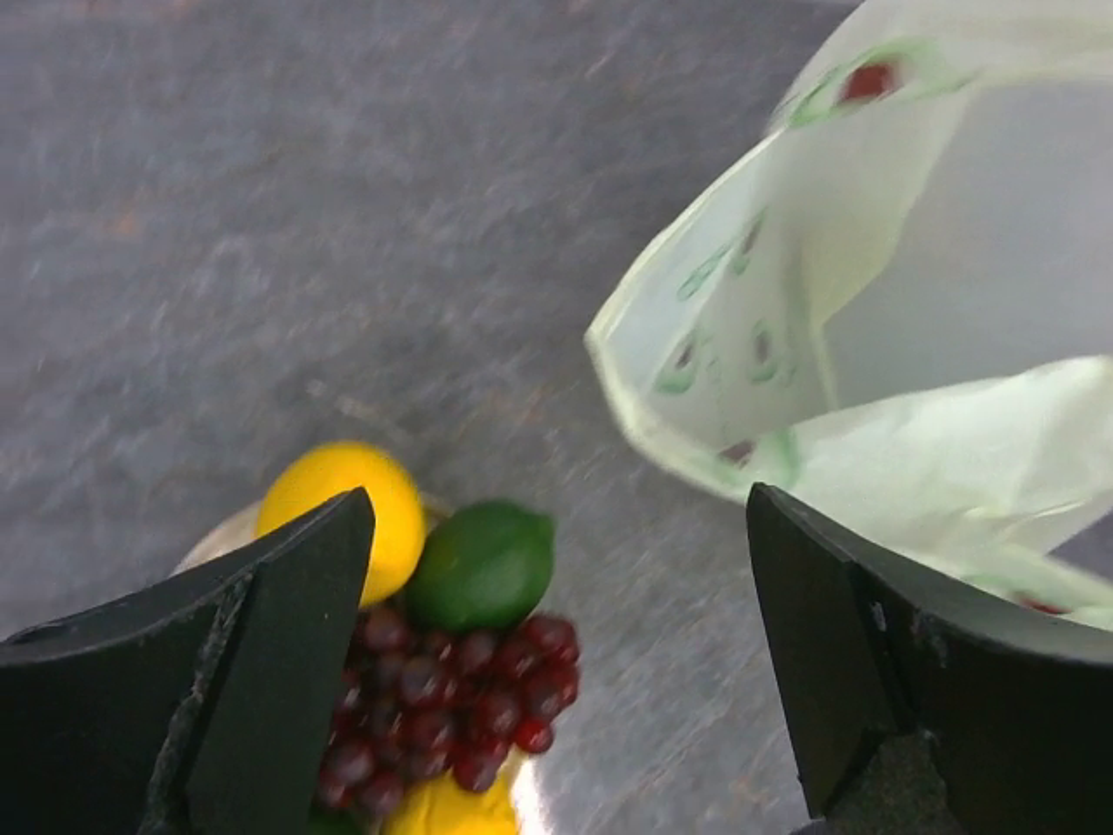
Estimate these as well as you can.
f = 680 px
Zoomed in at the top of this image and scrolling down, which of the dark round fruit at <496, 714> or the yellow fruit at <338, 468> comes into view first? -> the yellow fruit
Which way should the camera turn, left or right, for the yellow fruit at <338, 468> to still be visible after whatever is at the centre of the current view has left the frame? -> left
